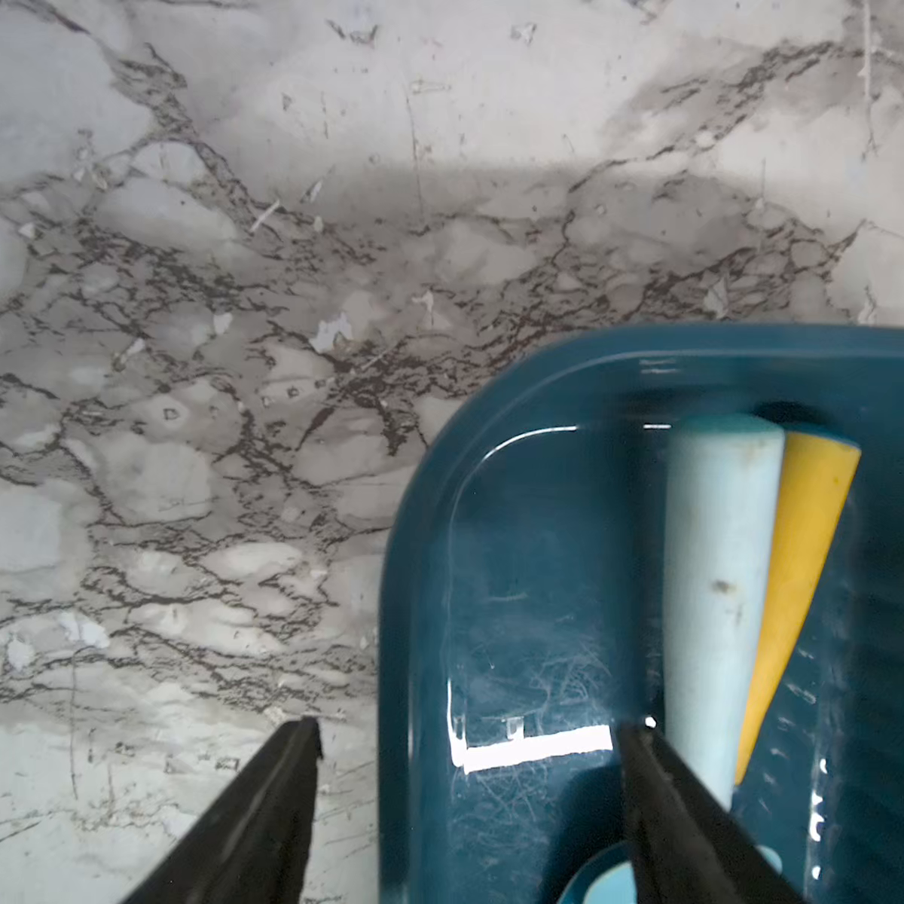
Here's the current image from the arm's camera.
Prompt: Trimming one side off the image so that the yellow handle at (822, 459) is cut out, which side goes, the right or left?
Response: right

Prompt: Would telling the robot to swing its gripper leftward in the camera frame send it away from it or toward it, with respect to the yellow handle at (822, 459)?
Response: away from it

